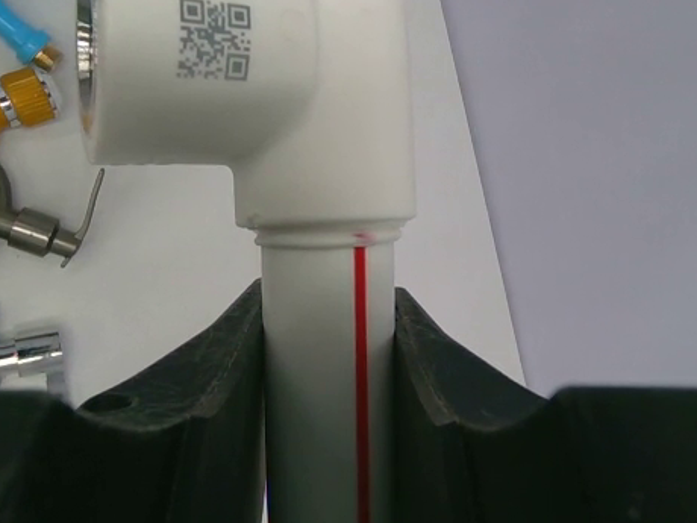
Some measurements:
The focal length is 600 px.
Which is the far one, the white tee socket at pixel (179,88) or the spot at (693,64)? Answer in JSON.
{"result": "spot at (693,64)"}
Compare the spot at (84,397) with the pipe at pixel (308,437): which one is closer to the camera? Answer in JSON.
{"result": "pipe at pixel (308,437)"}
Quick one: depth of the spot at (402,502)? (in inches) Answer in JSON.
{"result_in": 3.4}
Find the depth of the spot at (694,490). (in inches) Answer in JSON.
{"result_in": 1.3}
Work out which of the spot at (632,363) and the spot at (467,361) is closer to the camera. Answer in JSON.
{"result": "spot at (467,361)"}
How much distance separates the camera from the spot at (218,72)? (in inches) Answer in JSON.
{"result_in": 3.3}
